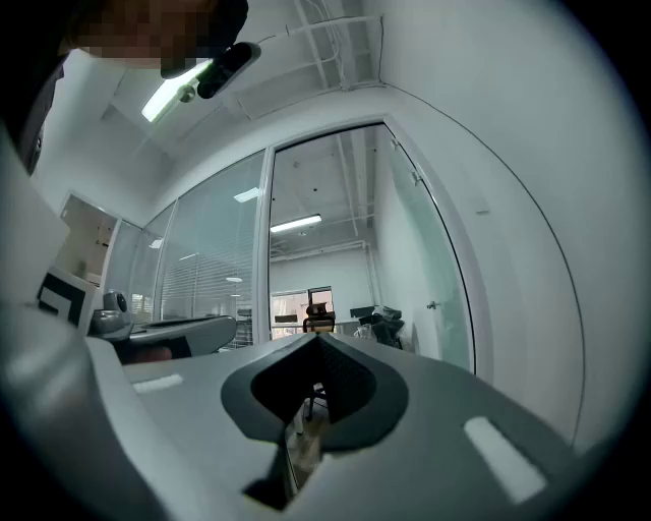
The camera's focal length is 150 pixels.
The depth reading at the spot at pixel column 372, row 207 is 3.97 metres.
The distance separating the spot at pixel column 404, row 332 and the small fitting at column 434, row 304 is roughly 1.66 metres.
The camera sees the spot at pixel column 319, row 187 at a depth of 3.33 metres.
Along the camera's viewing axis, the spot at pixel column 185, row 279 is 0.91 metres out.
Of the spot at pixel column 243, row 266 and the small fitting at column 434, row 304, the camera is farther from the small fitting at column 434, row 304.
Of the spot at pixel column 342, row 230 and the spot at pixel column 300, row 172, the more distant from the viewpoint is the spot at pixel column 342, row 230.
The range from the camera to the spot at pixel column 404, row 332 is 2.42 metres.
